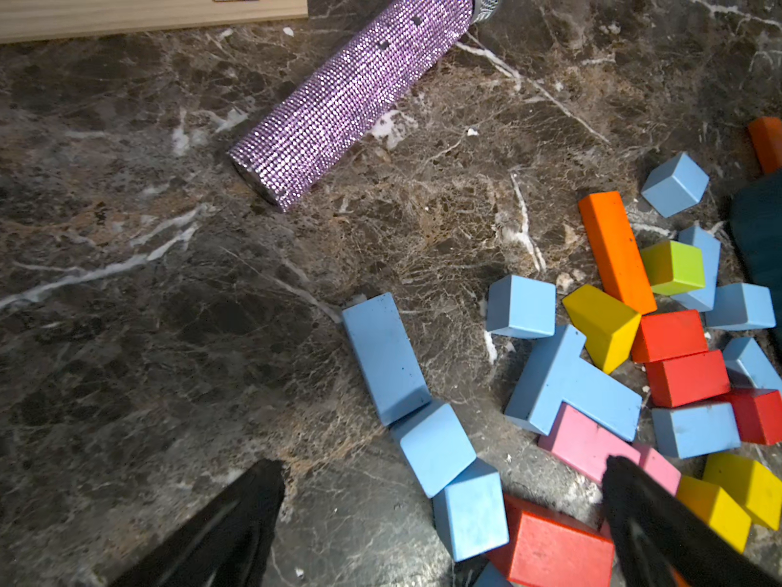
To shift a zoomed-in viewing window from the blue cube near (675, 186) over to the matte sky-blue block near (398, 388), would the window move left or right?
1) left
2) right
Answer: 1
With x counting up from the image's left edge, would assigning the blue block near (469, 516)'s x to the blue cube near (675, 186) by mistake give an x that is too small or too large?
1) too large
2) too small
Answer: 2
If a vertical crop line were drawn between the red block near (691, 377) and the blue block near (469, 516), which side, left or right, should you keep to retain the blue block near (469, 516)?
1) right
2) left
Answer: 2
For a narrow frame that holds only half the photo, right or left, which half should go in so the red block near (691, 377) is excluded?
1) right
2) left
Answer: 2
Would a stick that only spans the distance from the camera to the blue block near (469, 516) be long enough to touch the red block near (691, 377) from the camera?
1) no
2) yes
Answer: 1
If the picture were mirrored top-to-bottom, would the blue cube near (675, 186) then sit nearer the bottom edge than the red block near (691, 377)?
1) yes
2) no
Answer: 1
